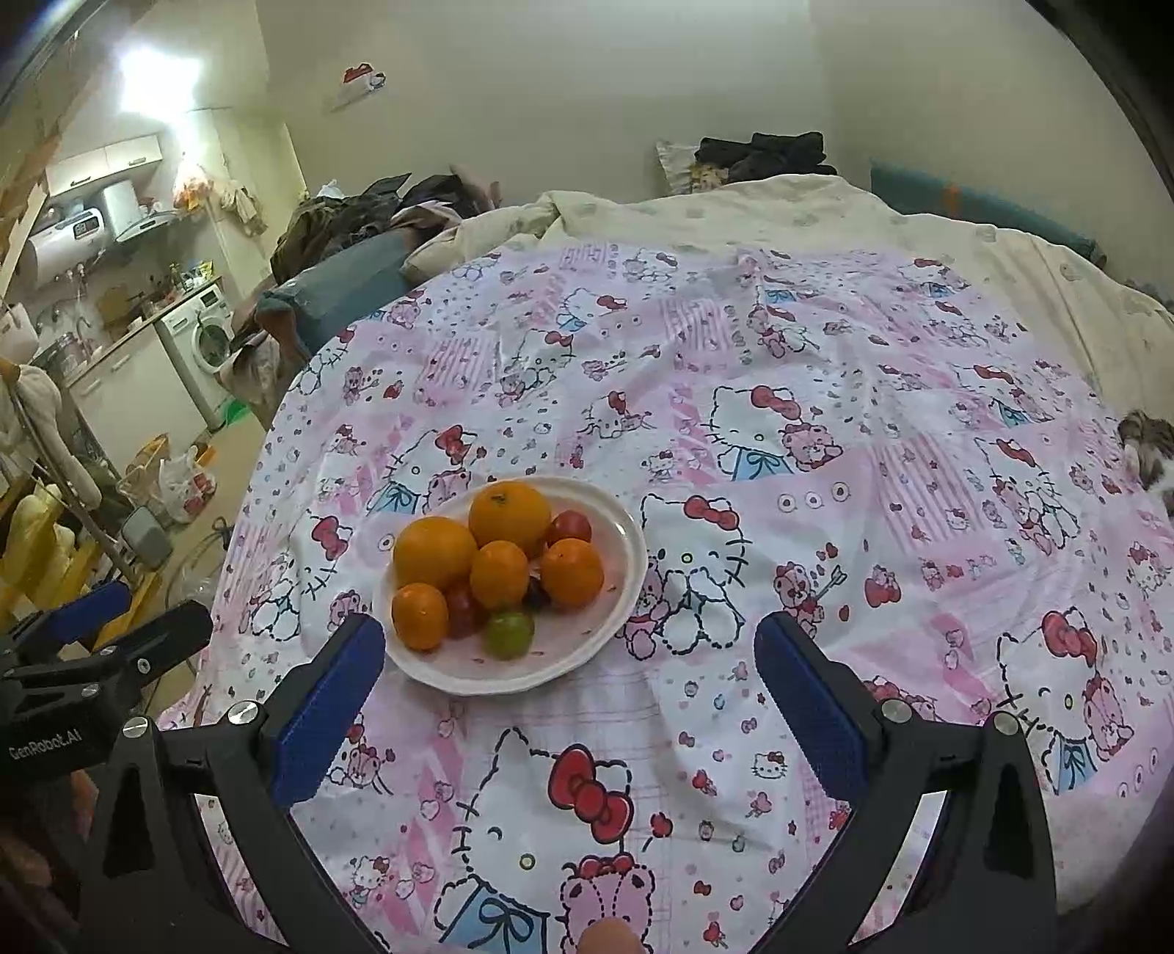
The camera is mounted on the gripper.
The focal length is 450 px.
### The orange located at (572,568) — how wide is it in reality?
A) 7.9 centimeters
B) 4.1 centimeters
B

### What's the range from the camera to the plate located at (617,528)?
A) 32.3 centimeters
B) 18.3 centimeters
A

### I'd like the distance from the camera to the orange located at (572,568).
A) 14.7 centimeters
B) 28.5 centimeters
B

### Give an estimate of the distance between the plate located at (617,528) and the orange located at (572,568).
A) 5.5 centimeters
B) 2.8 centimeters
A

